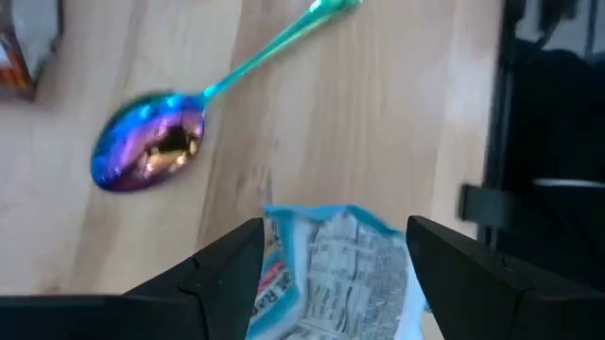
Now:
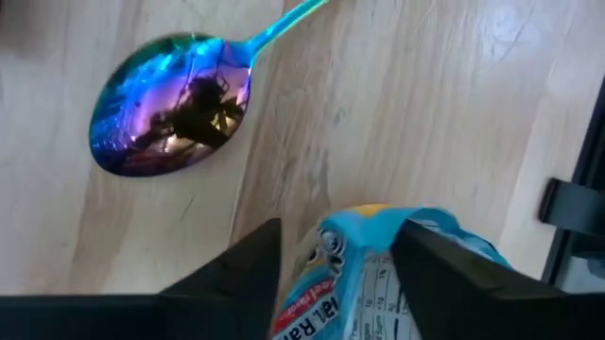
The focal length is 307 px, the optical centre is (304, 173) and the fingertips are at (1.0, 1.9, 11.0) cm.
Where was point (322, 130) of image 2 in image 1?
[265, 155]
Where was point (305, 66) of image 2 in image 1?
[249, 110]
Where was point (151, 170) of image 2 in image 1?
[136, 187]
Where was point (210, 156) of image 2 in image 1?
[180, 178]
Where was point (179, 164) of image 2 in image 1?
[156, 182]
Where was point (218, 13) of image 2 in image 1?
[183, 77]
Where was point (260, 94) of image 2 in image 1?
[215, 131]
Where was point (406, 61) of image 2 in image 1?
[327, 101]
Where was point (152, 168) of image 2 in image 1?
[137, 185]
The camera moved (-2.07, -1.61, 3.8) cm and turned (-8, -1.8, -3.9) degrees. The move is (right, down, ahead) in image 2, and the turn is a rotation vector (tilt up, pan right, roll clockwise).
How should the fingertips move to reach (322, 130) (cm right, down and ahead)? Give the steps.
Match in image 1: (265, 155)
Lens distortion: small
Corrected for the turn = (265, 155) rotated by (8, 1.8, 3.9) degrees = (277, 109)
Shift in x = 277 - 322 = -45 px
Pixels from centre = 277 - 304 = -27 px
Depth = (focal length * move right - pixels from centre * move ahead) / shift = (307 * (-2.07) - (-27) * 3.8) / (-45) = (-635.49 - (-102.6)) / (-45) = -532.89 / (-45) = 11.8 cm
Right of the camera = (x - centre x) * depth / focal length = (322 - 304) * 11.8 / 307 = 0.7 cm
Down from the camera = (y - centre y) * depth / focal length = (130 - 173) * 11.8 / 307 = -1.7 cm
Offset = (right, down, depth) - fingertips = (0.7, -1.7, 11.8) - (1.0, 1.9, 11.0) = (-0.3, -3.6, 0.8) cm
If I closed now, would that point be between the fingertips? no
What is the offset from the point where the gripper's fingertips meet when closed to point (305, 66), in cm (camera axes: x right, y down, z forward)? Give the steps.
Match in image 1: (249, 110)
Lens distortion: small
Corrected for the turn = (249, 110) rotated by (8, 1.8, 3.9) degrees = (263, 61)
Shift in x = 263 - 305 = -42 px
Pixels from centre = 263 - 304 = -41 px
Depth = (focal length * move right - pixels from centre * move ahead) / shift = (307 * (-2.07) - (-41) * 3.8) / (-42) = (-635.49 - (-155.8)) / (-42) = -479.69 / (-42) = 11.4 cm
Right of the camera = (x - centre x) * depth / focal length = (305 - 304) * 11.4 / 307 = 0.0 cm
Down from the camera = (y - centre y) * depth / focal length = (66 - 173) * 11.4 / 307 = -4.0 cm
Offset = (right, down, depth) - fingertips = (0.0, -4.0, 11.4) - (1.0, 1.9, 11.0) = (-1.0, -5.9, 0.4) cm
If I closed now, would that point be between the fingertips? no
